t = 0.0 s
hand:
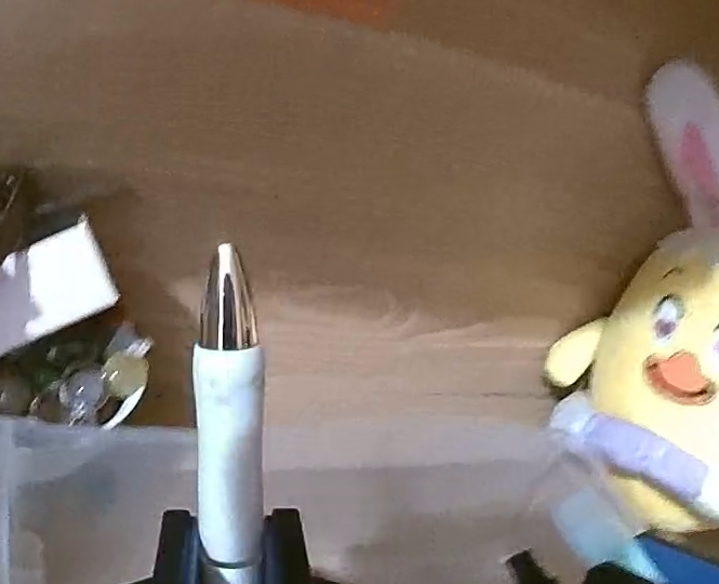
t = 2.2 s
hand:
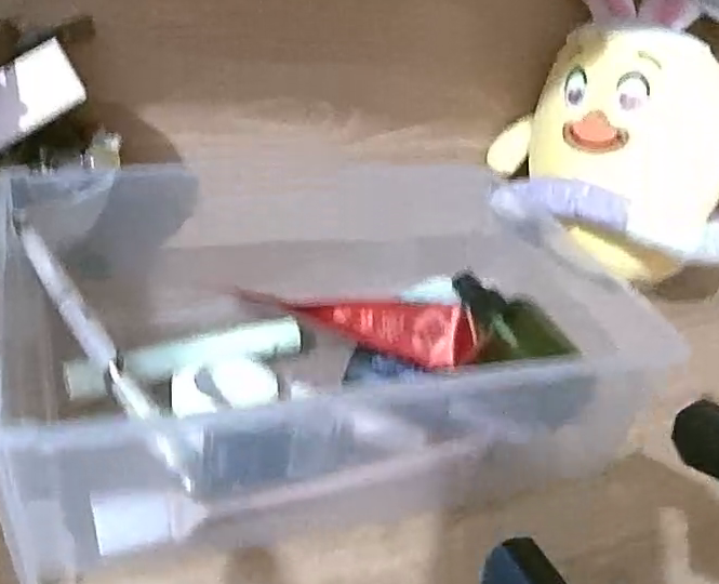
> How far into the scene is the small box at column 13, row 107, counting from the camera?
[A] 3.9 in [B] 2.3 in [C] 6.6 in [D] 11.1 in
[D]
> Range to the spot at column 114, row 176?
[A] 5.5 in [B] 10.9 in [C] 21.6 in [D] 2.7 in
[B]
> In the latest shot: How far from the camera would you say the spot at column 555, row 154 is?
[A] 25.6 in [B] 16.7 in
[B]
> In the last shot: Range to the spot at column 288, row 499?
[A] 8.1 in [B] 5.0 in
[A]
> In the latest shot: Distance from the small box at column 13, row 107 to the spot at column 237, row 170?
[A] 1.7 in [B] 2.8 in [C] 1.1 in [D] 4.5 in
[D]
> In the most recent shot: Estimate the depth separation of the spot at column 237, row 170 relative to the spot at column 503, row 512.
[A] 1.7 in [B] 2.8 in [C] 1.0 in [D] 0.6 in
[A]
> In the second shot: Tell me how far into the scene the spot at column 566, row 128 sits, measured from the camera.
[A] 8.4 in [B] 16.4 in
[B]
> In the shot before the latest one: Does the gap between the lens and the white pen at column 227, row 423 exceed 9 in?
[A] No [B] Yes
[A]
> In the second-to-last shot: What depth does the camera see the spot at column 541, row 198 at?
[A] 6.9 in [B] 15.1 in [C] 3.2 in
[B]
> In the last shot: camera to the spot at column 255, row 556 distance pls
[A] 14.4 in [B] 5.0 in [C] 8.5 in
[C]
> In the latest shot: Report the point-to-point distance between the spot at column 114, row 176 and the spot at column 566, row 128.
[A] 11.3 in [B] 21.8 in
[A]
